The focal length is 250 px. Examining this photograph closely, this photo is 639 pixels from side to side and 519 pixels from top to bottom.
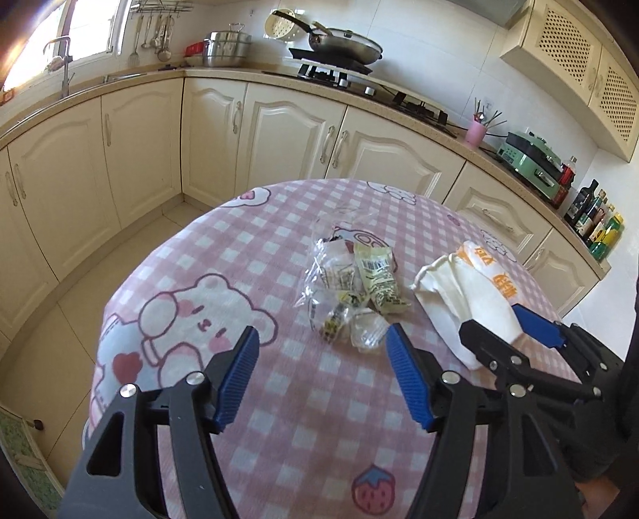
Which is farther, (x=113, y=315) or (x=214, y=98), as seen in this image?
(x=214, y=98)

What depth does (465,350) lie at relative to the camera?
6.06 inches

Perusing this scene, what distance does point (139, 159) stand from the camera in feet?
2.639

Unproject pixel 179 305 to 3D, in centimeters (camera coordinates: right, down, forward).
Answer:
(-9.1, 2.5, 13.8)

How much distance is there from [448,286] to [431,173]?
64.1 centimetres

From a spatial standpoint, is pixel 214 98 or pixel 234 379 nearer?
pixel 234 379

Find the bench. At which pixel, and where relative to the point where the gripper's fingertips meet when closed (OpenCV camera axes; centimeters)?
(280, 459), offset (-2.1, 6.2, -3.6)

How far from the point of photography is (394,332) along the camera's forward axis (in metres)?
0.112

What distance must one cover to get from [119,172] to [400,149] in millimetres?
1125

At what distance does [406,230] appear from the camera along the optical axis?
0.886 ft

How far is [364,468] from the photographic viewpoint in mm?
99

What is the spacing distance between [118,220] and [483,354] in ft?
4.321

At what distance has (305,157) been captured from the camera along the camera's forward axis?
32.29 inches

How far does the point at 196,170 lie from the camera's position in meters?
1.068

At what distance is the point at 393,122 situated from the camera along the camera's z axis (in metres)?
0.626

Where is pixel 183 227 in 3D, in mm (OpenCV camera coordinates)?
(-728, -206, 1135)

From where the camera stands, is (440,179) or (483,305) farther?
(440,179)

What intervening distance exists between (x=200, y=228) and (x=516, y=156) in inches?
40.43
